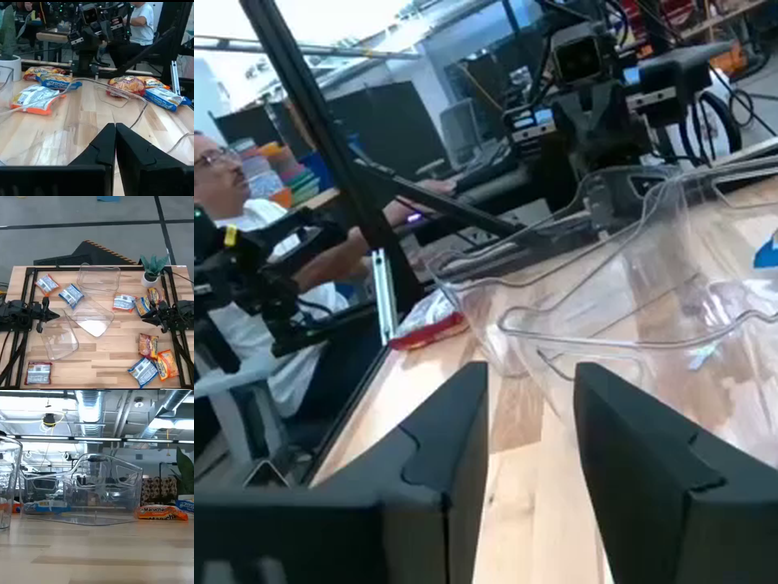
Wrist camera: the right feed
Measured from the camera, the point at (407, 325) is 72 centimeters away.
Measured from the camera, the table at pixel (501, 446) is 42 centimeters away.
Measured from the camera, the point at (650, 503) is 7 centimeters away.
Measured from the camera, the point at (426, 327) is 68 centimeters away.
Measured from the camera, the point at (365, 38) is 452 centimeters away.
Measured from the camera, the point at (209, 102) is 454 centimeters away.
